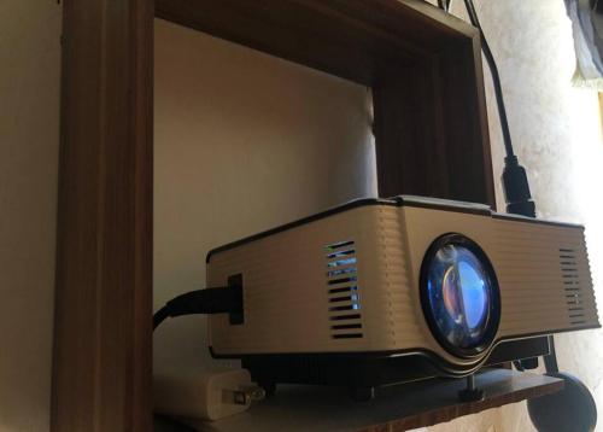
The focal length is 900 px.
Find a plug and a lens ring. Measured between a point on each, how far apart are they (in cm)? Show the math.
Plug: at (204, 393), depth ≈ 48.7 cm
Lens ring: at (460, 296), depth ≈ 48.2 cm
Gap in the image plane ≈ 14.7 cm
Depth gap = 48.7 - 48.2 = 0.5 cm
Distance = √(gap in the image plane² + depth gap²) = √(14.7² + 0.5²) = 14.7 cm
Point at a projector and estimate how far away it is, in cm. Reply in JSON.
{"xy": [398, 293], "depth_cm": 45.4}
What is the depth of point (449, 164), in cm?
68.0
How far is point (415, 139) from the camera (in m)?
0.722
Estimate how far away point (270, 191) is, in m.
0.706
